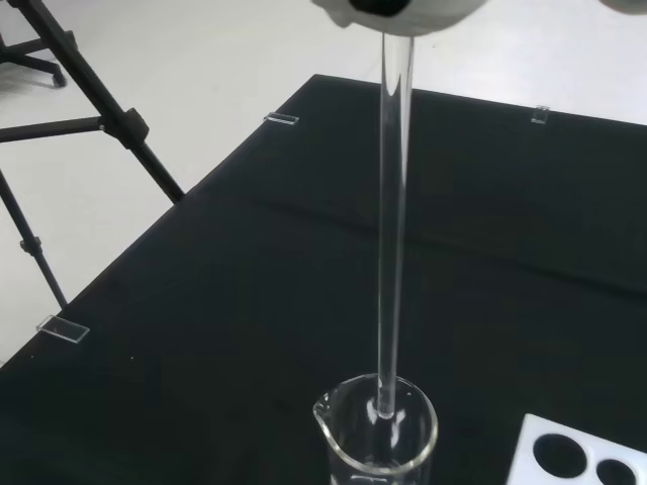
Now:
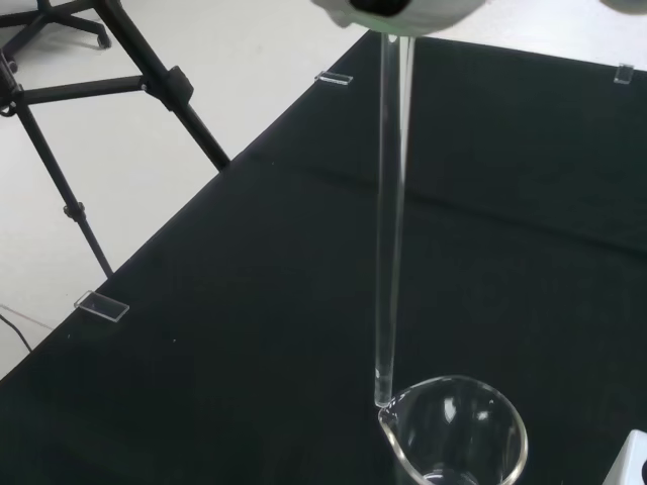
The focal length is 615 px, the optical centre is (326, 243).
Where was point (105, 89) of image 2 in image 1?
[66, 129]
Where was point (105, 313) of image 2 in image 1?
[66, 335]
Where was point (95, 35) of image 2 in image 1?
[50, 75]
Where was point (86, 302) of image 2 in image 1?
[48, 326]
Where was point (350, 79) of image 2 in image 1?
[296, 119]
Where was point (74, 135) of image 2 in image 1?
[29, 172]
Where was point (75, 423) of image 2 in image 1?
[39, 436]
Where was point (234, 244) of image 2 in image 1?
[188, 270]
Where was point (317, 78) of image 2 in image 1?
[266, 118]
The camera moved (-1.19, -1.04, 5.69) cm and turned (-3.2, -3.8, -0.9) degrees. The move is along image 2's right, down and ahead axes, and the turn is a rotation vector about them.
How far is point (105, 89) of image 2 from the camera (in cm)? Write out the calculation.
Same point in image 1: (66, 129)
Lens distortion: small
With the camera's turn undone = (66, 129) rotated by (3.2, 3.8, 0.9) degrees = (112, 93)
Parallax in x = 112 - 105 = 7 px, too small to triangulate
Depth by eye: about 64.5 cm
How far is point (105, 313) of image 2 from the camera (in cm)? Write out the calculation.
Same point in image 1: (66, 335)
Lens distortion: small
With the camera's turn undone = (66, 335) rotated by (3.2, 3.8, 0.9) degrees = (113, 295)
Parallax in y = 295 - 313 = -18 px
Pixels from centre = 295 - 243 = 52 px
Depth = (focal length * move down - pixels from centre * move ahead) / parallax = (615 * (-1.04) - 52 * 5.69) / (-18) = (-639.6 - 295.88) / (-18) = -935.48 / (-18) = 52.0 cm
